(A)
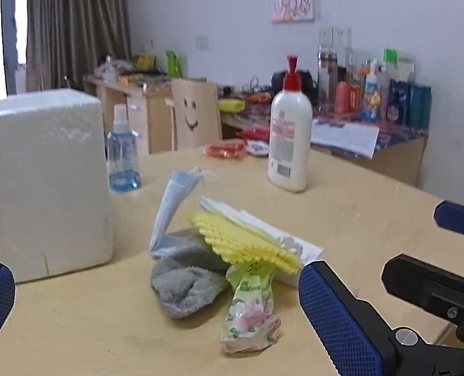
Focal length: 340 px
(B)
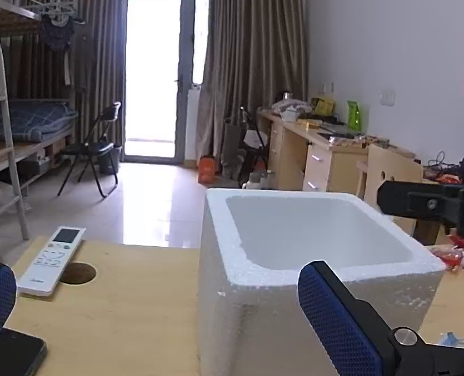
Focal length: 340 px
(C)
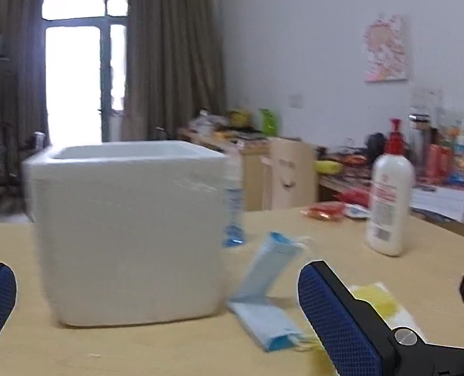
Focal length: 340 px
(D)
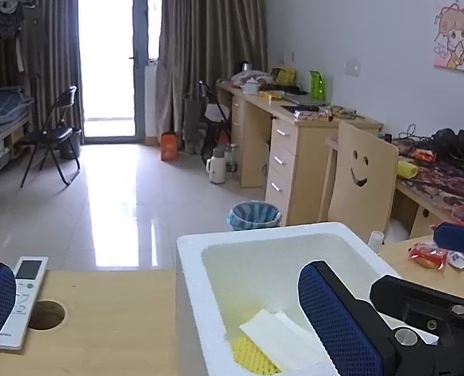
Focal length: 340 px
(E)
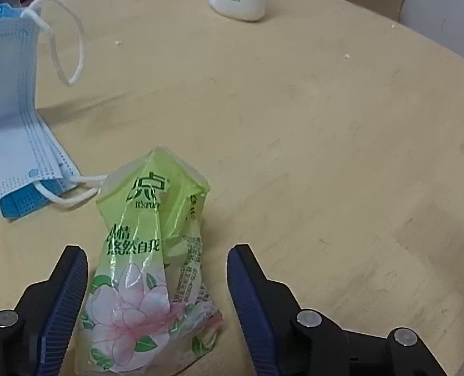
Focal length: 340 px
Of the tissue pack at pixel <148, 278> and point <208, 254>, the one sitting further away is point <208, 254>.
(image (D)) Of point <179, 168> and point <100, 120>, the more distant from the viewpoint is point <100, 120>.
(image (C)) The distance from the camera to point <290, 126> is 95.4 inches.
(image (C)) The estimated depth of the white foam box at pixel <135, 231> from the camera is 11.0 inches.
